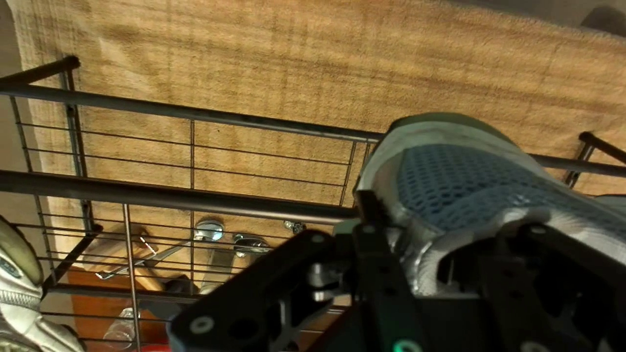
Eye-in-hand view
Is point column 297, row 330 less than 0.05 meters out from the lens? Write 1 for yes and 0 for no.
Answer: 0
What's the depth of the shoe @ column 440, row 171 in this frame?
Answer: Around 0.144 meters
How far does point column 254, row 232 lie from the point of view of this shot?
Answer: Around 0.639 meters
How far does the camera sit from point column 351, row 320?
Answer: Around 0.088 meters
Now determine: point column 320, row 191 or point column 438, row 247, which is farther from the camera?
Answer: Point column 320, row 191
